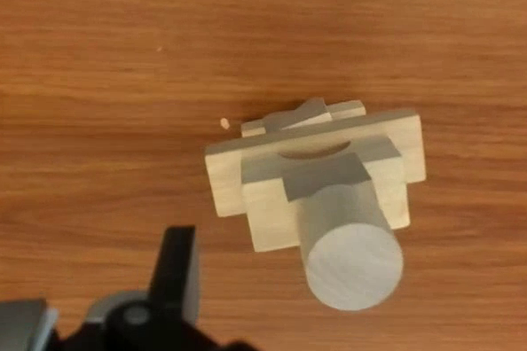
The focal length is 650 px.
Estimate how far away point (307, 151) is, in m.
0.267
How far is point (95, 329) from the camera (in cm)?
11.4
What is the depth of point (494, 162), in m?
0.336
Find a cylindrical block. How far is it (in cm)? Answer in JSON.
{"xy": [350, 247], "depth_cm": 18.6}
